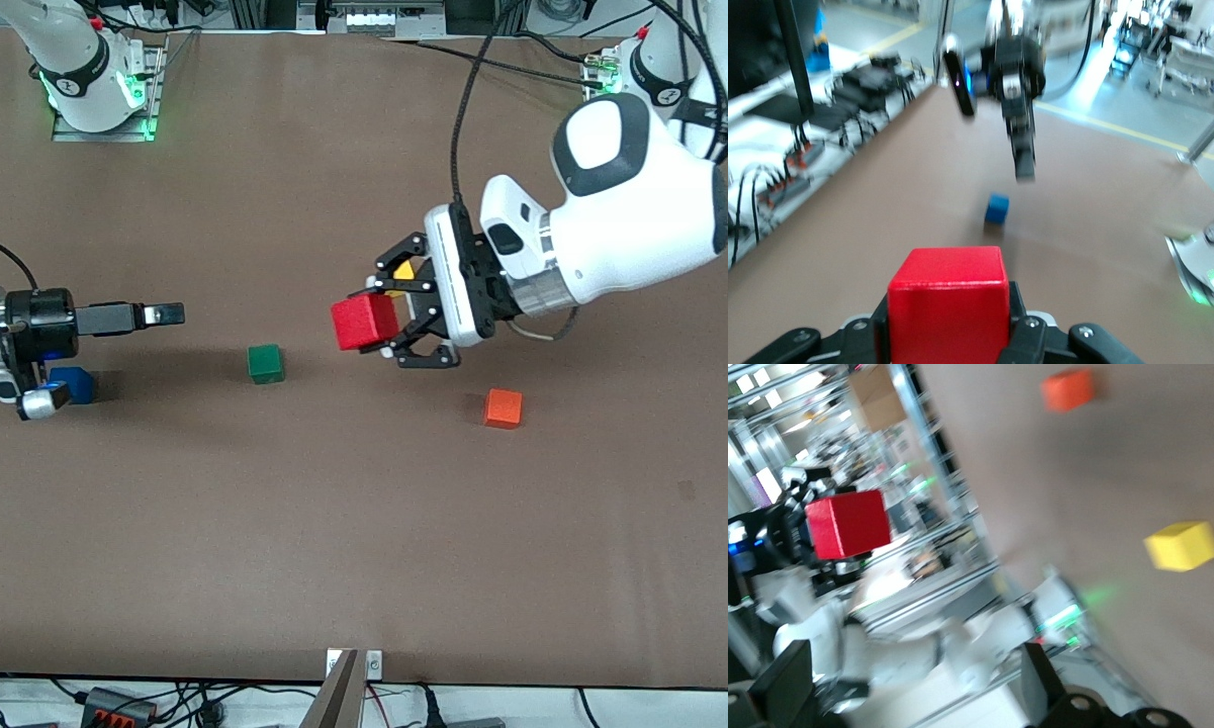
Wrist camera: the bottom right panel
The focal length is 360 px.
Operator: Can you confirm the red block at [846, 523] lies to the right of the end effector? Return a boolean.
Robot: false
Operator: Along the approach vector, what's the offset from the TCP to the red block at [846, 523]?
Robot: It's 4.8 in.
